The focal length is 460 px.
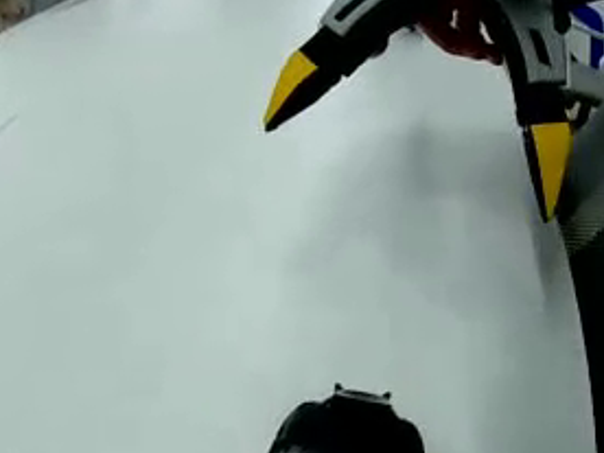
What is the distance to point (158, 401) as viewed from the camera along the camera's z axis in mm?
203

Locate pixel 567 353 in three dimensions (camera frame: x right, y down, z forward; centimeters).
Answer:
(14.9, 6.5, 22.2)

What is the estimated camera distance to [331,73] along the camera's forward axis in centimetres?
26.4

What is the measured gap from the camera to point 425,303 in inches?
9.83

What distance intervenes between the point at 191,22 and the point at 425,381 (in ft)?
2.35

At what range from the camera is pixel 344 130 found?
15.77 inches

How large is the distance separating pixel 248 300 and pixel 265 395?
0.198 feet

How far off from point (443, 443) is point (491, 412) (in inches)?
1.21

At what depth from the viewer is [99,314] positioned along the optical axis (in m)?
0.25

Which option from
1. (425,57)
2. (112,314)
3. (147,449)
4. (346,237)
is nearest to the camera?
(147,449)

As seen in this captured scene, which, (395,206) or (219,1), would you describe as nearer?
(395,206)

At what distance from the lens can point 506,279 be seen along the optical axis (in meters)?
0.26

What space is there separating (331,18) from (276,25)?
475mm

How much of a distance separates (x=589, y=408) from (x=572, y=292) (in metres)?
0.08

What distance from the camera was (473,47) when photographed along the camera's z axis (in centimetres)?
26.4

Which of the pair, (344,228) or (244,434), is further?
(344,228)

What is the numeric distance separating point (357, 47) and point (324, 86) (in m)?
0.03

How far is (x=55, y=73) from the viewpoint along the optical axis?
60.1 centimetres

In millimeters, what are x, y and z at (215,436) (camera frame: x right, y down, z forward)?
(-39, 93, 190)

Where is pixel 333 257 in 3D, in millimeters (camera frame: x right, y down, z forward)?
(19, 18, 278)

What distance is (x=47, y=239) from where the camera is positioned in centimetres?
30.0

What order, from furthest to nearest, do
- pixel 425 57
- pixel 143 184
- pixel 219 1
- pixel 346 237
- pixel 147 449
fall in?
pixel 219 1 → pixel 425 57 → pixel 143 184 → pixel 346 237 → pixel 147 449
